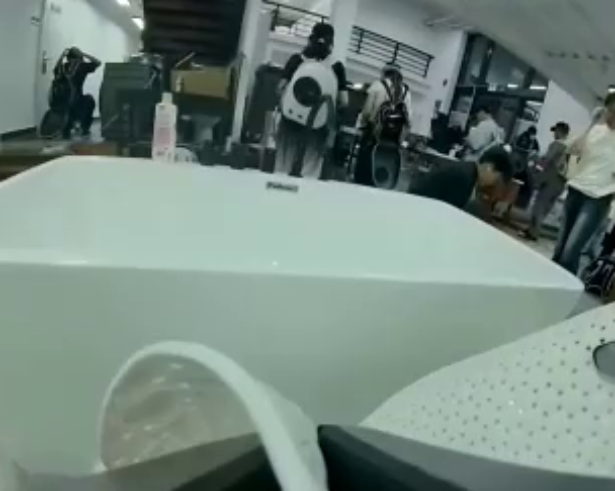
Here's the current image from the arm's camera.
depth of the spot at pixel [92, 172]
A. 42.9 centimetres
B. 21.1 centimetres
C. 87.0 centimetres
C. 87.0 centimetres
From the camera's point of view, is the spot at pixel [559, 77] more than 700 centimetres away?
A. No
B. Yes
A. No
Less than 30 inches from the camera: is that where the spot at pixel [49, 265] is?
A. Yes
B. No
A. Yes
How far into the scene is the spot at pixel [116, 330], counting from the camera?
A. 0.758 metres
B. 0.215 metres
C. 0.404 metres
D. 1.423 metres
C. 0.404 metres
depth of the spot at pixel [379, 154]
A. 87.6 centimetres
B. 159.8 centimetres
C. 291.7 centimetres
C. 291.7 centimetres
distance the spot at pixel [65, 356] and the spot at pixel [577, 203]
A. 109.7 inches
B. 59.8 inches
A. 109.7 inches
